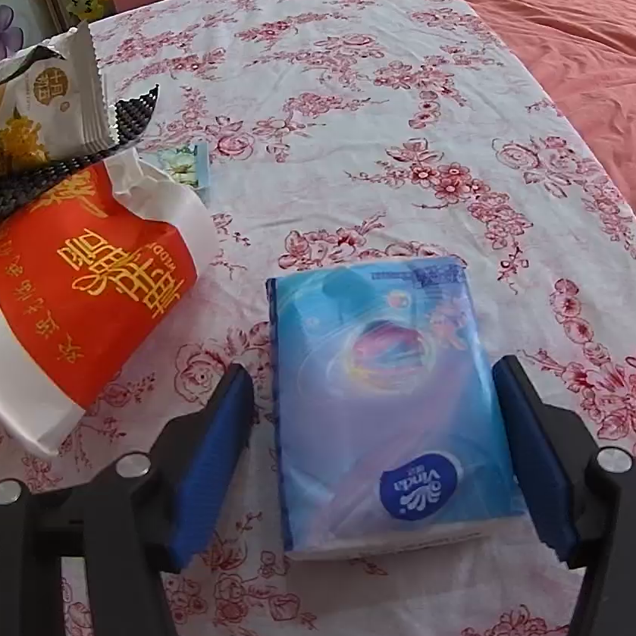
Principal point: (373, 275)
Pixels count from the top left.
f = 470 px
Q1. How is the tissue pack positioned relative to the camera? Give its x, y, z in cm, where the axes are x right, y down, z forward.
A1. (0.5, 4.2, 9.4)

